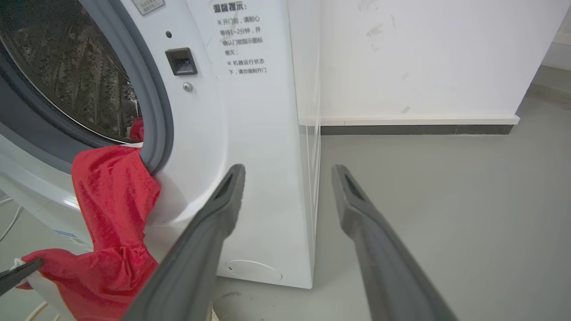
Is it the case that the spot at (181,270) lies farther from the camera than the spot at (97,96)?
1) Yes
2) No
2
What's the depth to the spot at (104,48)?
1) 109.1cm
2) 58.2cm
2
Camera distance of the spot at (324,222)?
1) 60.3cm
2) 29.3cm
1
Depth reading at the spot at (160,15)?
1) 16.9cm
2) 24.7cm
1
